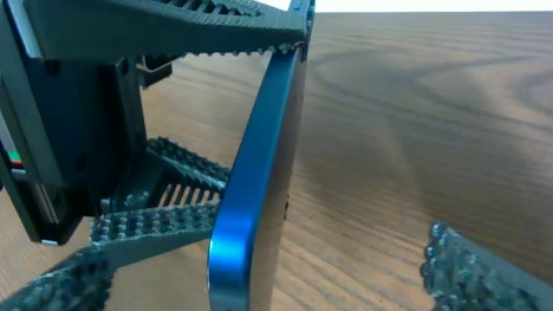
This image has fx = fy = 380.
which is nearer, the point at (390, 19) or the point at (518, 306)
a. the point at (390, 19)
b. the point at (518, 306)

b

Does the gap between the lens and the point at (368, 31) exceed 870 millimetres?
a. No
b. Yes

a

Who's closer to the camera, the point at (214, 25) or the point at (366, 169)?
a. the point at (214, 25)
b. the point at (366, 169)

a

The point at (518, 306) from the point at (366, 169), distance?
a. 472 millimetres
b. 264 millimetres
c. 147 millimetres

b

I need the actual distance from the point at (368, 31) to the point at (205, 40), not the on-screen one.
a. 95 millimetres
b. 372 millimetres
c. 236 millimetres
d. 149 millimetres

b

